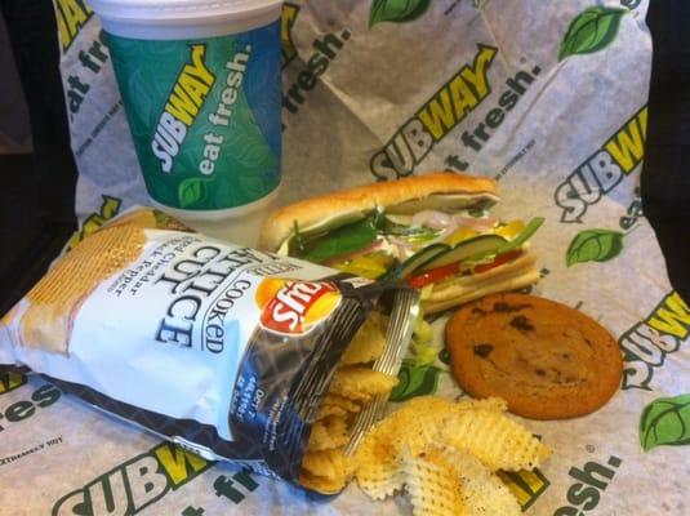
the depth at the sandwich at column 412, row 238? It's about 0.540 m away.
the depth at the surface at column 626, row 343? It's about 0.500 m away.
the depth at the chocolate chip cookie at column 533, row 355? It's about 0.487 m away.
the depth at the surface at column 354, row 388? It's about 0.438 m away.
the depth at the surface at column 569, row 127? It's about 0.595 m away.
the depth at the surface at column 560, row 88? It's about 0.585 m away.
